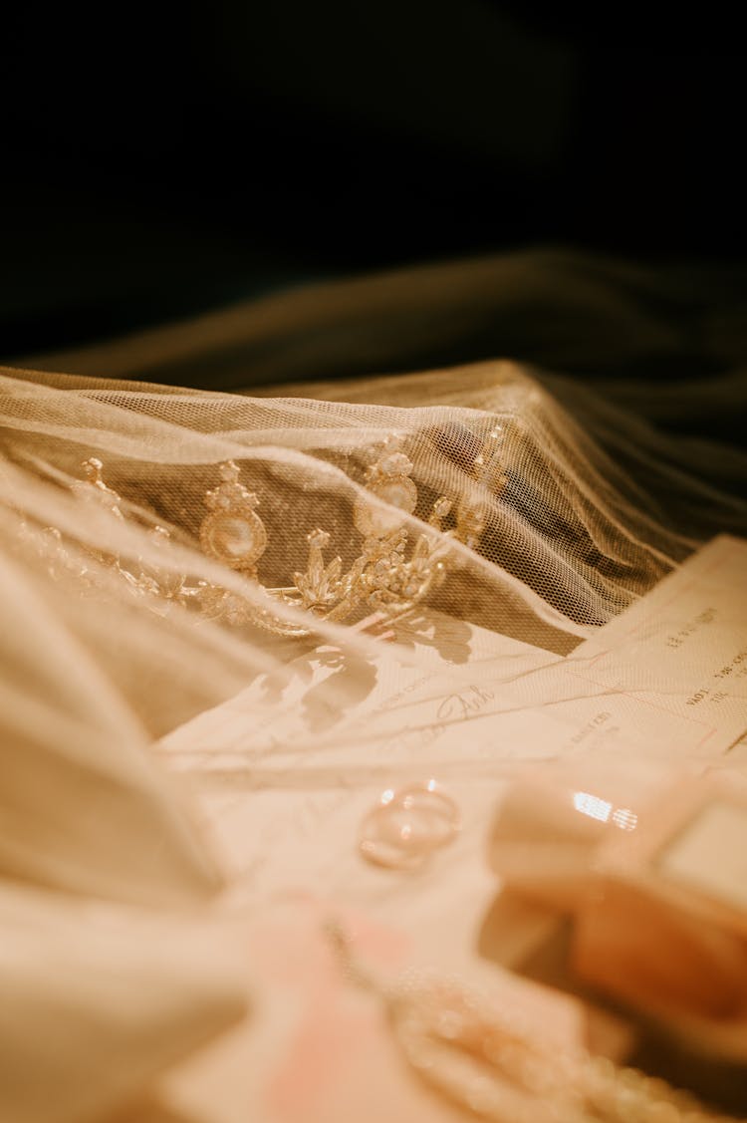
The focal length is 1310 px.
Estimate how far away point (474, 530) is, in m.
0.302
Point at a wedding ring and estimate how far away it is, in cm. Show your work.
Position in the image: (407, 825)
Edges: (361, 852), (453, 799)
Span in the image = sqrt((453 - 361)**2 + (852 - 799)**2) = 106 px
Physical span ~ 2.0 cm
Distance from the camera = focal length * physical span / span in the image = 1310 * 2.0 / 106 = 24.7 cm
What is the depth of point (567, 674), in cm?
29.3
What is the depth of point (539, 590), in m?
0.302
